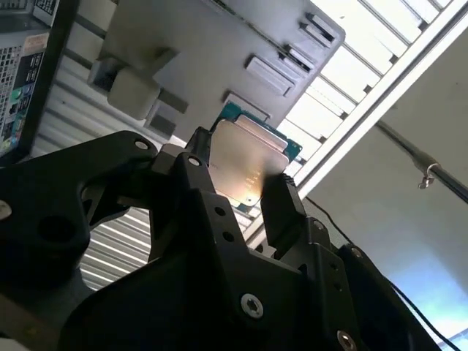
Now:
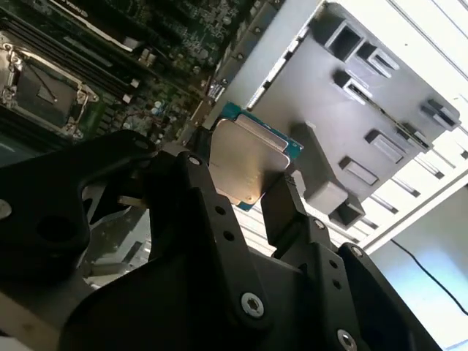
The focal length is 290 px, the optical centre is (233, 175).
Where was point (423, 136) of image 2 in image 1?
[302, 56]
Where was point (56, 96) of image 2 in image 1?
out of view
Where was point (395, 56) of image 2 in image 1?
out of view
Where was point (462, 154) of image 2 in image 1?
[362, 87]
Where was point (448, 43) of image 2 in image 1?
out of view
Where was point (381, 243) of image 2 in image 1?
hidden
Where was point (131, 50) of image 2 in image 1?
out of view
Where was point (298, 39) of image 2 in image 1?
out of view
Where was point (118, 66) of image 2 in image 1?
out of view
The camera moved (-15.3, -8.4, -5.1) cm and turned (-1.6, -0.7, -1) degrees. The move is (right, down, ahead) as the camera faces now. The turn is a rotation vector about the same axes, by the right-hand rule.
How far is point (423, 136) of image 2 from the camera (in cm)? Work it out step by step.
In image 1: (302, 56)
Lens distortion: small
With the camera's turn undone = (302, 56) rotated by (1.6, 0.7, 1) degrees = (309, 47)
Shift in x = 309 - 423 = -114 px
Pixels from centre = 309 - 233 = 76 px
Depth = (focal length * move right - pixels from centre * move ahead) / shift = (290 * (-15.3) - 76 * (-5.1)) / (-114) = (-4437 - (-387.6)) / (-114) = -4049.4 / (-114) = 35.5 cm
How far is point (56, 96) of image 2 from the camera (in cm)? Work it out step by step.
In image 1: out of view, so can't triangulate
Depth by eye: about 32.8 cm
